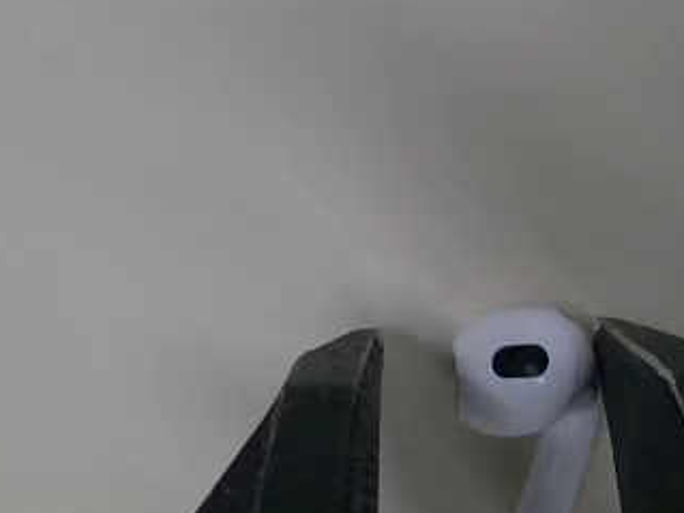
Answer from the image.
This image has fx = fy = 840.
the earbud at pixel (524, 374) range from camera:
102 mm
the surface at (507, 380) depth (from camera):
102 mm
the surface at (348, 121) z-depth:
113 mm
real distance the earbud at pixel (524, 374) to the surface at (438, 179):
28 mm
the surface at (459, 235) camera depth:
110 mm
